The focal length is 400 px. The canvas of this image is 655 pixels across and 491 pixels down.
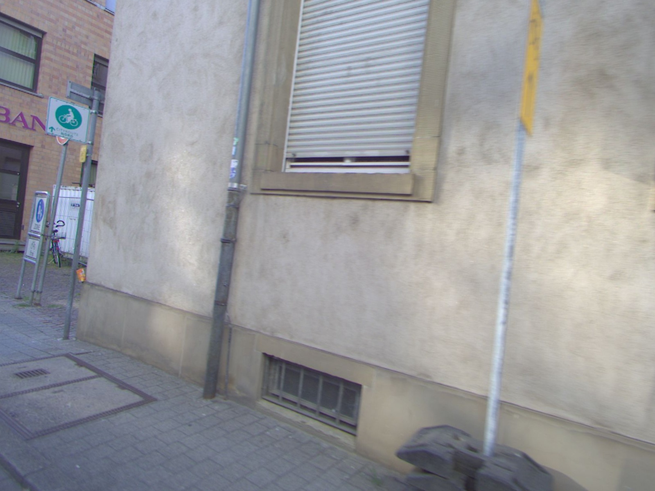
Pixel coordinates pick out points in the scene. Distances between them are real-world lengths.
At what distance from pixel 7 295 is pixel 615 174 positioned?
9070mm

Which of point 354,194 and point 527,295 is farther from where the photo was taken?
point 354,194

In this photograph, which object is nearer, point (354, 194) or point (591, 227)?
point (591, 227)

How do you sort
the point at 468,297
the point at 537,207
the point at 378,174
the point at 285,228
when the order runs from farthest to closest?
the point at 285,228 > the point at 378,174 > the point at 468,297 > the point at 537,207

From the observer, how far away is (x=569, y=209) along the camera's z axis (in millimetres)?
2247

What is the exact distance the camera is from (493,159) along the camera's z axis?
248 cm

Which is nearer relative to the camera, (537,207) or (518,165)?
(518,165)

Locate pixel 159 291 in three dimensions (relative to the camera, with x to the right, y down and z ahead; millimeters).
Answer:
(-1753, 463, 4311)

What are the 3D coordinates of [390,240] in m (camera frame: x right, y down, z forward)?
(0.45, -0.04, 2.86)

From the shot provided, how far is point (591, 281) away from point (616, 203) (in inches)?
16.8

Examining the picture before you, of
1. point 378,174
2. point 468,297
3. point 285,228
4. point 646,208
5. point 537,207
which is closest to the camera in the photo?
point 646,208

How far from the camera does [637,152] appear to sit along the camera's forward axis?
2.07 m

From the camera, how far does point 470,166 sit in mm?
2574

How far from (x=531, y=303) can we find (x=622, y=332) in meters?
0.46

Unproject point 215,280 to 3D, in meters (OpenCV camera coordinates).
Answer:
(-1.04, 0.31, 3.83)

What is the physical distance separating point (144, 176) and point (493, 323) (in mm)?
3908

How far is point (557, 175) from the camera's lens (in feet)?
7.54

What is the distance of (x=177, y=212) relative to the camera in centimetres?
422

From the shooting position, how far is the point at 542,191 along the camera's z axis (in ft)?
7.69

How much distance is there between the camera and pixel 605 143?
2169mm

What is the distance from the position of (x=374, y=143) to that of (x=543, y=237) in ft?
4.76

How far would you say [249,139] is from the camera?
369cm

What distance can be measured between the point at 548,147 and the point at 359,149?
55.1 inches
